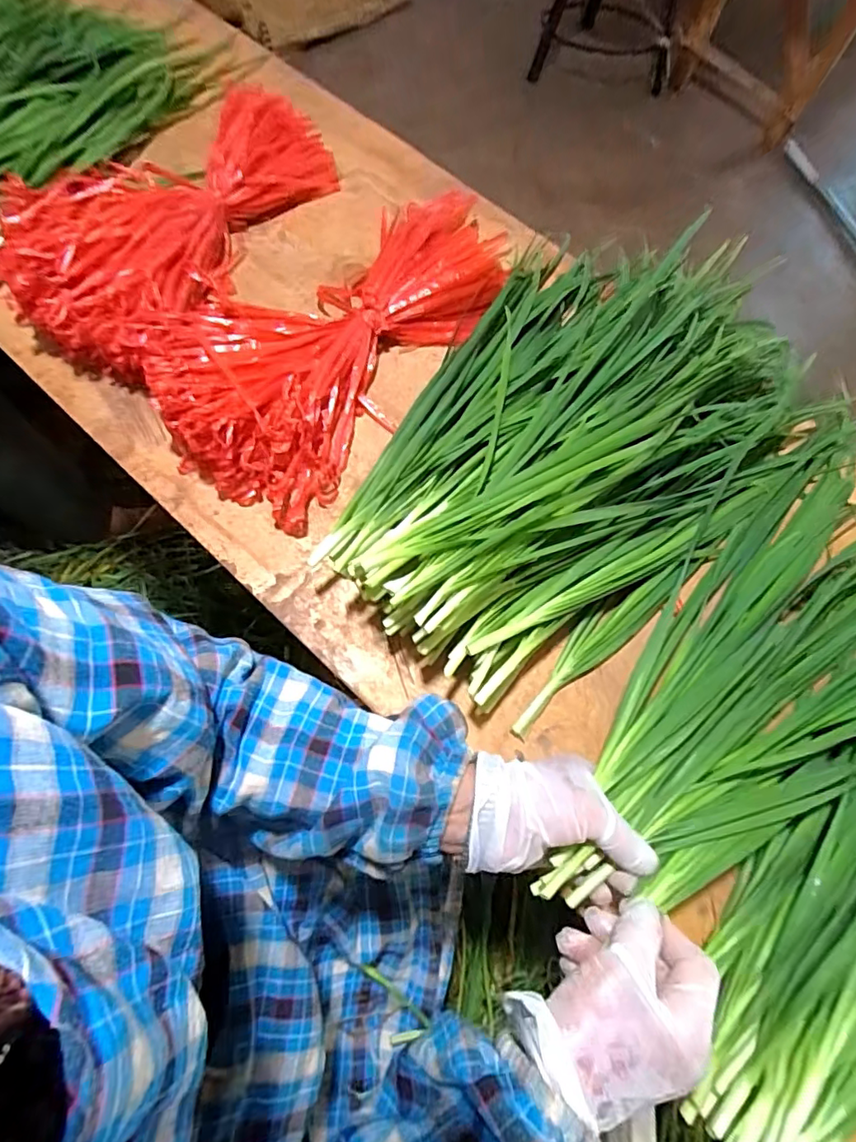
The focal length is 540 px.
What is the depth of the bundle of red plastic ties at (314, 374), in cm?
48.5
